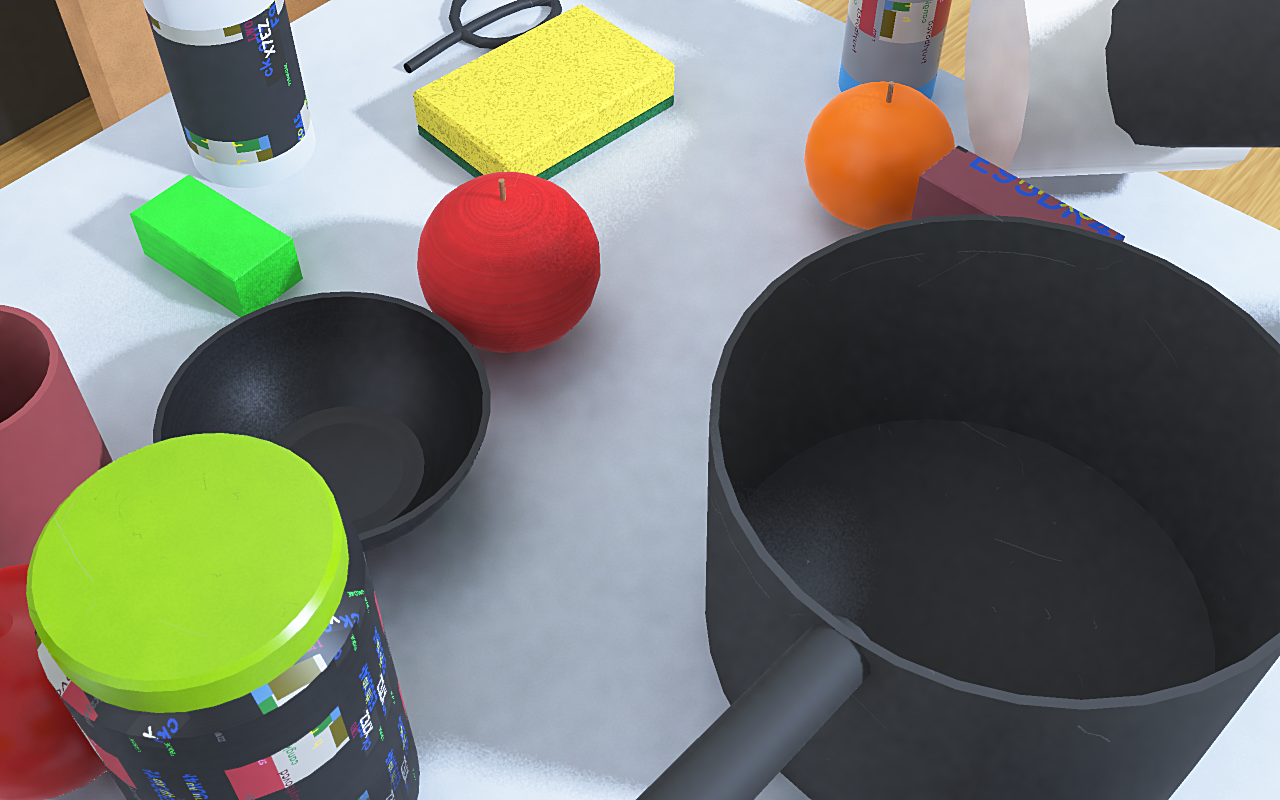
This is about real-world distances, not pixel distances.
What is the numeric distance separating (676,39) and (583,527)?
0.330 metres

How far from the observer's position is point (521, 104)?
0.694 m

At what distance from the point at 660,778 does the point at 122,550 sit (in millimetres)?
154

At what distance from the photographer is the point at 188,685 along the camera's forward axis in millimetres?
348

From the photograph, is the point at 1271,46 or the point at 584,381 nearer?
the point at 1271,46

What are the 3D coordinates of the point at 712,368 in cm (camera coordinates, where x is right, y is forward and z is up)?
(3.2, 61.8, 1.4)

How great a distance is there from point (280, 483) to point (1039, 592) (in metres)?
0.299

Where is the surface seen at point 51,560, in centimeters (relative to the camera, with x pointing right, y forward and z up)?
(-15.5, 37.0, -4.2)

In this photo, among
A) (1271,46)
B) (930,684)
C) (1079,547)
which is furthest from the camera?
(1079,547)

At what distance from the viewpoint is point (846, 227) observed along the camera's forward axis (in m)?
0.676

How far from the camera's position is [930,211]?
1.971 feet

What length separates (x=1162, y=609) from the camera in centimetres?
53.4

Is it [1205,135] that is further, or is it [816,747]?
[1205,135]

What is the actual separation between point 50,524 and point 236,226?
0.933 ft

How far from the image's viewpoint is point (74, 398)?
0.527 m

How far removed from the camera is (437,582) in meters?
0.546

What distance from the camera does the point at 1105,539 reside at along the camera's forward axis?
55.4 centimetres
